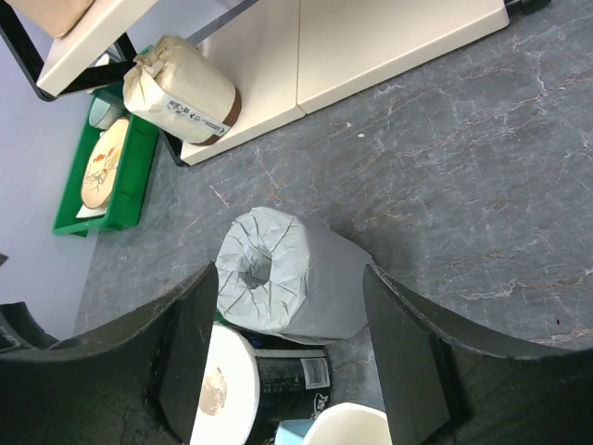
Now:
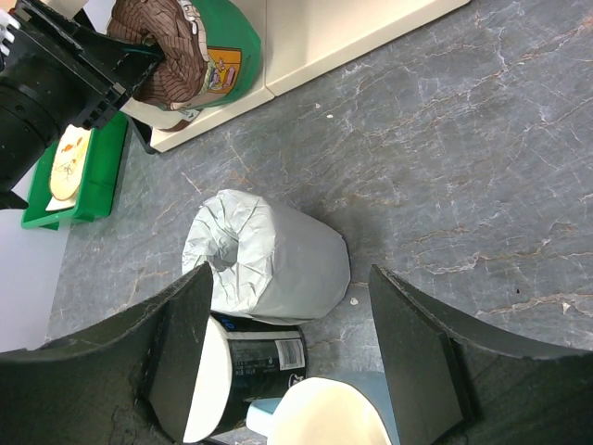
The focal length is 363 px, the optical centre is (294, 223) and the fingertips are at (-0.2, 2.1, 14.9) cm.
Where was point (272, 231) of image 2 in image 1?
[306, 251]
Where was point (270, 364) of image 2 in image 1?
[296, 383]
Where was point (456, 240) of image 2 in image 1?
[491, 266]
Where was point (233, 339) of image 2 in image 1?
[261, 357]
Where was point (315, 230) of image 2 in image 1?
[345, 249]
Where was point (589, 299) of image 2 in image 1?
out of view
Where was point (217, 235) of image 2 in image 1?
[249, 251]
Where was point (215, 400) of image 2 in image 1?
[242, 418]
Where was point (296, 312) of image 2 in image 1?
[326, 332]
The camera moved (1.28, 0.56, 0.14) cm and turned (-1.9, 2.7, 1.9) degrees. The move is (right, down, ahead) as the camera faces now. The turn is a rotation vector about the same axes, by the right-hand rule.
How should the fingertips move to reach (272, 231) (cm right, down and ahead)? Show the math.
Match in image 1: (306, 251)
Lens distortion: small
Without the rotation = (306, 251) rotated by (1.9, -2.7, -1.9) degrees = (290, 239)
Disparity in x = 290 - 272 = 18 px
Pixels from centre = 290 - 294 = -4 px
Depth = (focal length × move right - pixels from centre × move ahead) / disparity = (363 × 1.28 - (-4) × 0.14) / 18 = (464.64 - (-0.56)) / 18 = 465.2 / 18 = 25.8 cm
Right of the camera = (x - centre x) × depth / focal length = (272 - 294) × 25.8 / 363 = -1.6 cm
Down from the camera = (y - centre y) × depth / focal length = (231 - 223) × 25.8 / 363 = 0.6 cm
Offset = (right, down, depth) - fingertips = (-1.6, 0.6, 25.8) - (-0.2, 2.1, 14.9) = (-1.4, -1.5, 10.9) cm
Would closing now pinch that exact spot? no
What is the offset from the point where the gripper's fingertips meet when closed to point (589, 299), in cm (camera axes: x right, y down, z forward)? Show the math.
Match in image 1: out of view, so can't triangulate
Depth by eye ≈ 23.6 cm
Right of the camera ≈ 19.5 cm
Down from the camera ≈ 5.0 cm
Offset = (right, down, depth) - fingertips = (19.5, 5.0, 23.6) - (-0.2, 2.1, 14.9) = (19.7, 2.9, 8.7) cm
Would closing now pinch that exact spot? no
